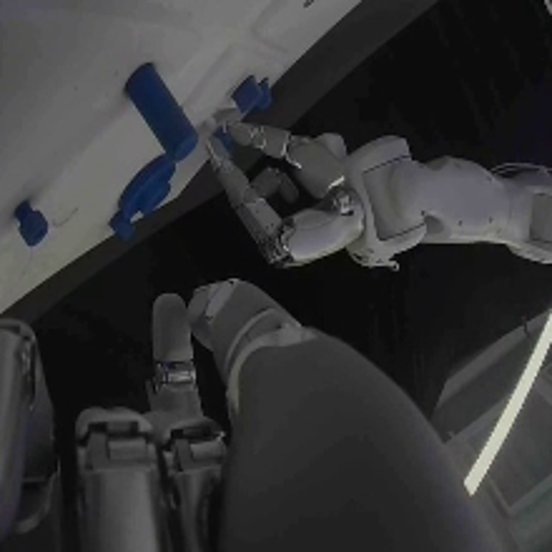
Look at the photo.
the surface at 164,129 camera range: 0.142 meters.
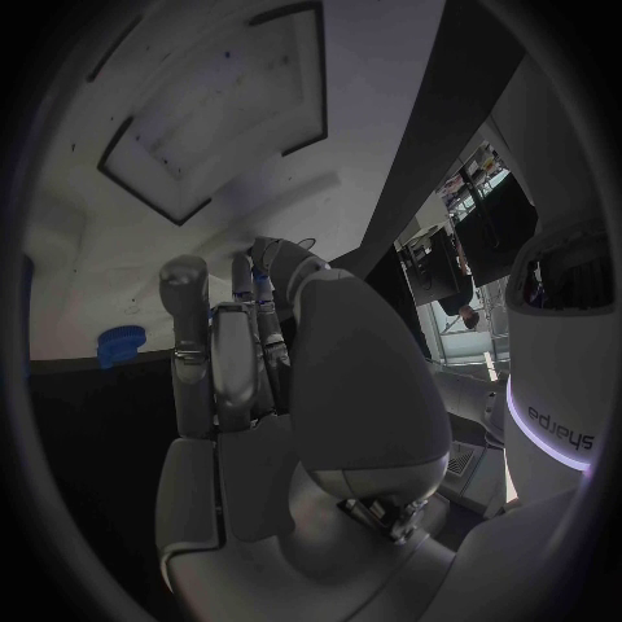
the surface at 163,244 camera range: 0.082 meters.
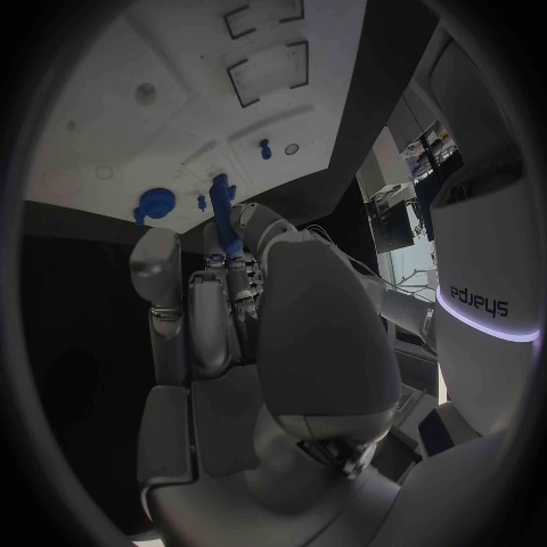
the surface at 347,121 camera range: 0.178 meters.
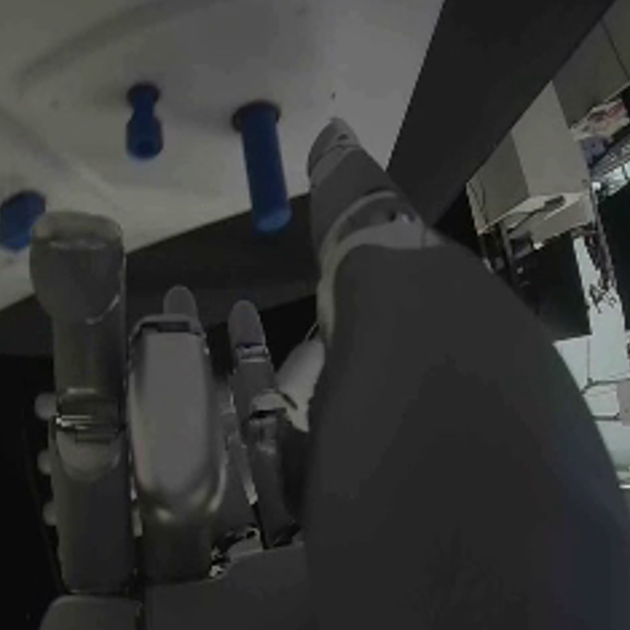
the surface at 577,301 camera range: 1.342 meters.
